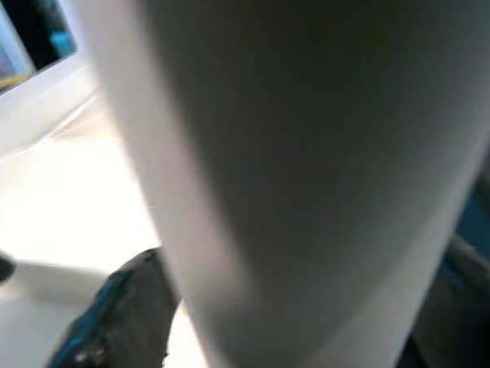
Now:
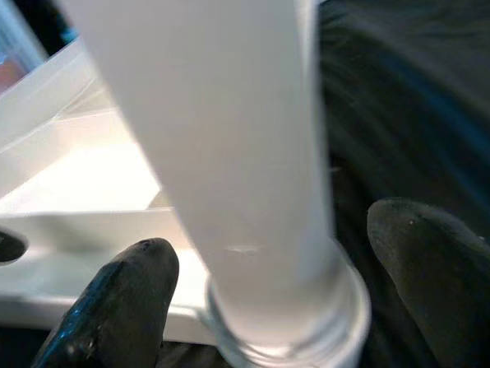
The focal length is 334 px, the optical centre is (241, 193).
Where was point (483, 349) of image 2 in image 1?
on the gripper
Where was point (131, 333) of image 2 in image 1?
on the gripper
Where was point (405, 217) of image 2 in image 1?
on the gripper
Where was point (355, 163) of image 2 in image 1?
hidden
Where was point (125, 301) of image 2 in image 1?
on the gripper
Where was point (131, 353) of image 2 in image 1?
on the gripper
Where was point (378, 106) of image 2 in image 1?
hidden
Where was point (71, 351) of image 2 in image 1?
on the gripper
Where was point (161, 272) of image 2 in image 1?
on the gripper
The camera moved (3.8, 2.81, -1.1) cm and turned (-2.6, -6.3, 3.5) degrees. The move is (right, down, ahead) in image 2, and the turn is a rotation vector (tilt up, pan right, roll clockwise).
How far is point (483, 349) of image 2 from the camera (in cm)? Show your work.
Match in image 1: it moves with the camera, so can't triangulate
Depth by eye ≈ 6.1 cm
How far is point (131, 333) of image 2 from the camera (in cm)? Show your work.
Match in image 1: it moves with the camera, so can't triangulate
Depth by eye ≈ 6.9 cm
